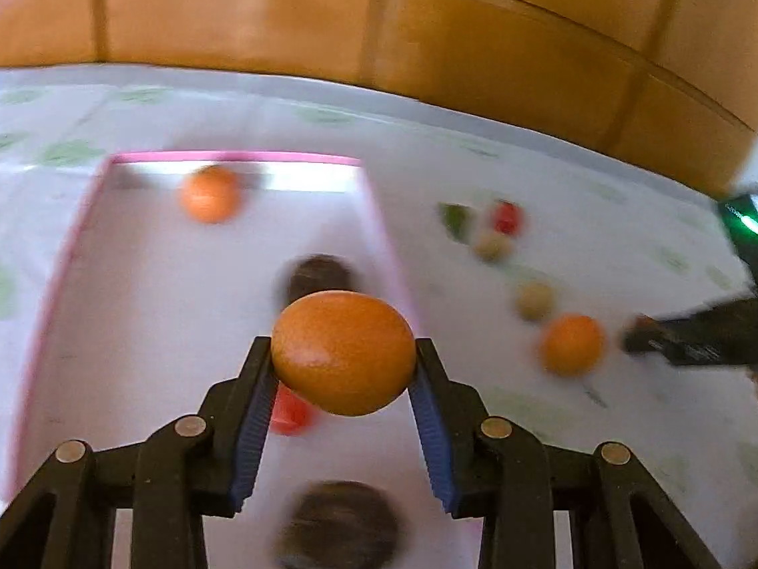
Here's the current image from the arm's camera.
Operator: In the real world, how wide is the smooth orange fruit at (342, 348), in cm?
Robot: 3.9 cm
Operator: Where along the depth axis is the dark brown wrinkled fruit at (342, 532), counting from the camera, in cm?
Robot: 12.6 cm
